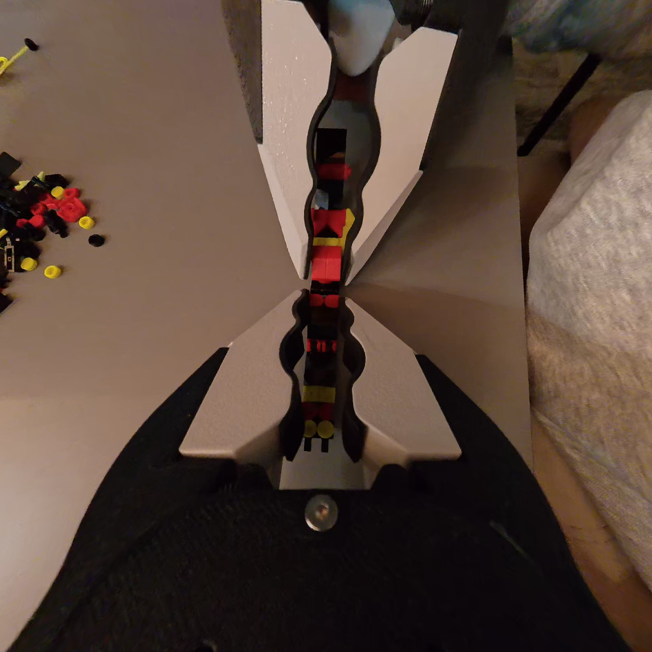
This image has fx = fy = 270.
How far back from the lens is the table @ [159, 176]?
18.6 cm.

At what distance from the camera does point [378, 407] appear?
7.5 cm.

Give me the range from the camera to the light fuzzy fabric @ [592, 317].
12.5 cm.

